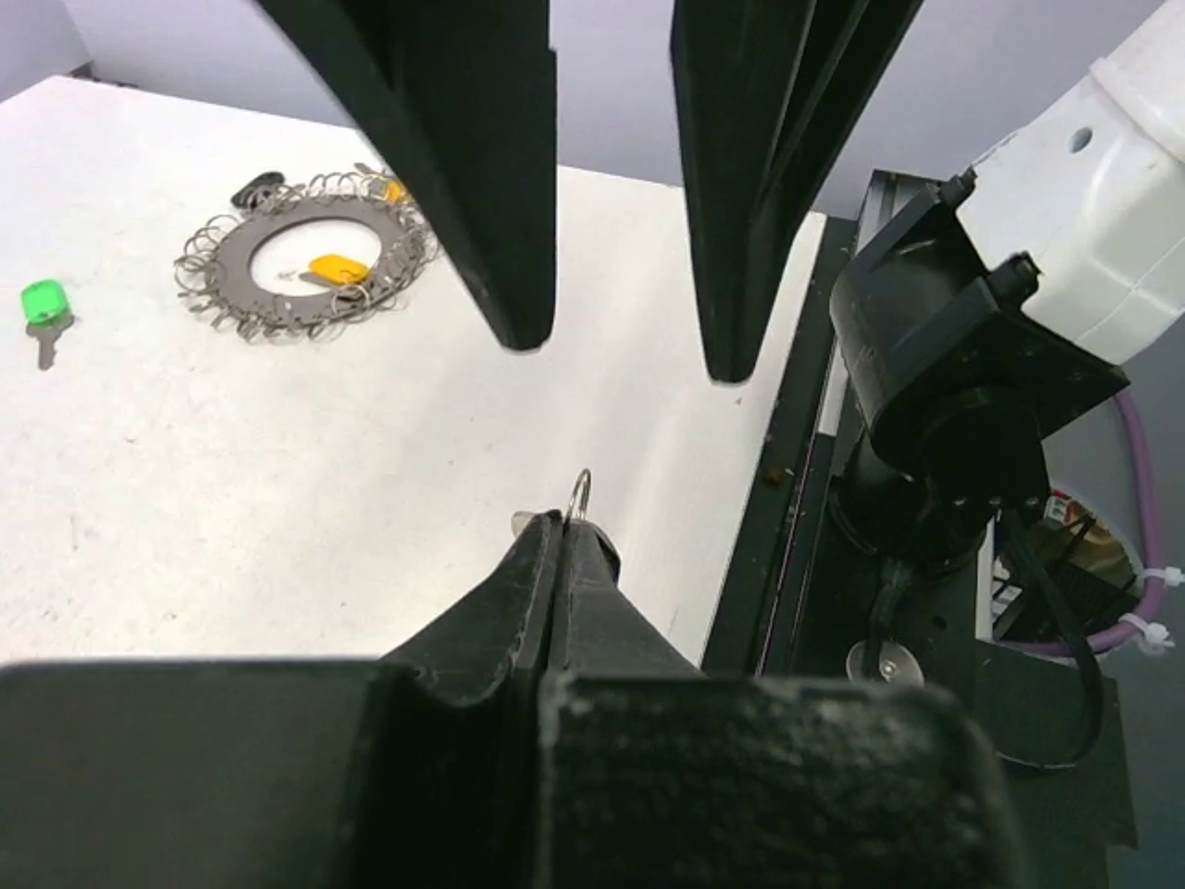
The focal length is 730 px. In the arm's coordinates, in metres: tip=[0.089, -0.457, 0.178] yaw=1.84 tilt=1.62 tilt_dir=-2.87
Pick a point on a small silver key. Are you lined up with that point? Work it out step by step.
Small silver key: at (47, 332)
Spot straight below the gripper: (574, 789)
Offset right in the image ≈ -0.324 m
Offset up in the image ≈ 0.250 m
Image right, in the arm's axes = (cos(yaw), sin(yaw)) = (cos(1.84), sin(1.84)) = (-0.266, 0.964)
Image up, in the arm's axes = (-sin(yaw), cos(yaw)) = (-0.964, -0.266)
Move = offset right · image right + offset up · image up = -0.324 · (-0.266, 0.964) + 0.250 · (-0.964, -0.266) = (-0.155, -0.379) m
New position = tip + move = (0.089, -0.457) + (-0.155, -0.379) = (-0.066, -0.836) m
Distance to move = √((-0.155)² + (-0.379)²) = 0.409 m
Lined up (within 0.02 m)? 0.409 ≥ 0.02, so no
